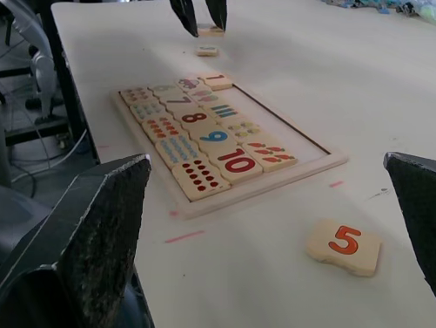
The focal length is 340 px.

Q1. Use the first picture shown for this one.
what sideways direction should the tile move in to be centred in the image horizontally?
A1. left

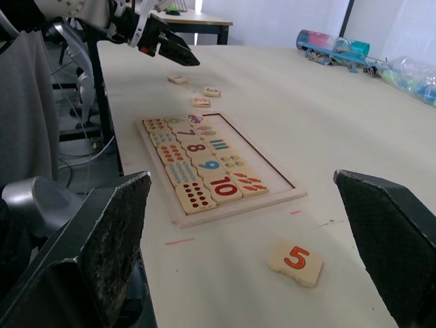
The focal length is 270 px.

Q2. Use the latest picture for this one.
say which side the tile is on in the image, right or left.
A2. right

